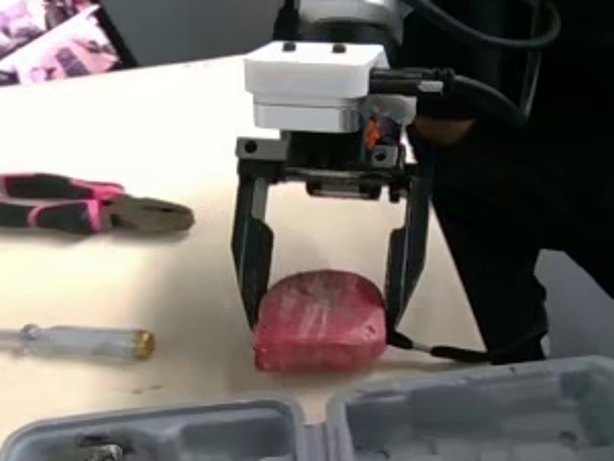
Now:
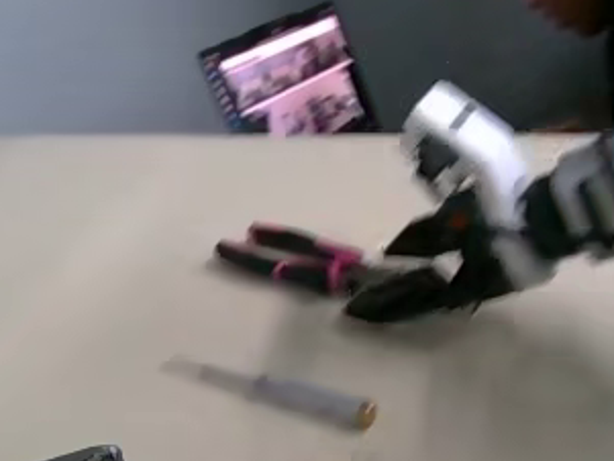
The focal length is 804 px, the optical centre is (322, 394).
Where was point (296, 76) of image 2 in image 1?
[40, 26]
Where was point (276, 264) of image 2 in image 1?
[30, 210]
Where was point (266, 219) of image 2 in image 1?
[13, 169]
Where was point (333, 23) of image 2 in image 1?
out of view
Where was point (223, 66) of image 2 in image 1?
out of view
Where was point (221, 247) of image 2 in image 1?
out of view
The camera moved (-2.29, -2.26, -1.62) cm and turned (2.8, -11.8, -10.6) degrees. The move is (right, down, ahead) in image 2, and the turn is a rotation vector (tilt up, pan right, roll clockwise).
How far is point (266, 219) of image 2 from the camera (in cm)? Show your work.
In image 1: (13, 169)
Lens distortion: small
Corrected for the turn = (13, 169) rotated by (-2.8, 11.8, 10.6) degrees = (233, 186)
Disparity in x = 233 - 266 = -33 px
Pixels from centre = 233 - 322 = -89 px
Depth = (focal length × move right - pixels from centre × move ahead) / disparity = (804 × (-2.29) - (-89) × (-1.62)) / (-33) = (-1841.16 - 144.18) / (-33) = -1985.34 / (-33) = 60.2 cm
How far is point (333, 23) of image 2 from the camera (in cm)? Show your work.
In image 1: out of view, so can't triangulate
Estimated depth ≈ 119.6 cm
